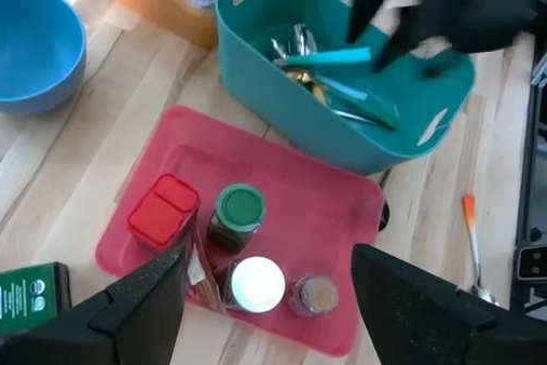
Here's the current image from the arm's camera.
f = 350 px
If a scanner read this picture from top to bottom, which of the green-lidded jar near (241, 212) or the white-lidded jar near (258, 283) would get scanned last? Return JSON. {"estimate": "the white-lidded jar"}
If the camera fired its flash, would the white-lidded jar near (258, 283) catch more of that light than the teal handle? Return JSON. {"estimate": "yes"}
To measure how far the teal handle is from the gripper, holding the tape's zero end at the teal handle, which way would the tape run as seen from the camera, right or left? Return JSON. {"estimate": "left"}
Is the part of the red-lidded container near (162, 208) lost if only the left half of the frame is kept? Return JSON. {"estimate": "no"}
Looking from the camera, on which side of the white-lidded jar near (258, 283) would you fail to find the teal handle, left or right? Return JSON. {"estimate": "left"}
With two side-by-side cameras at this spot, which would have the smaller pixel offset between views: the green-lidded jar near (241, 212) or the teal handle? Return JSON. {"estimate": "the teal handle"}
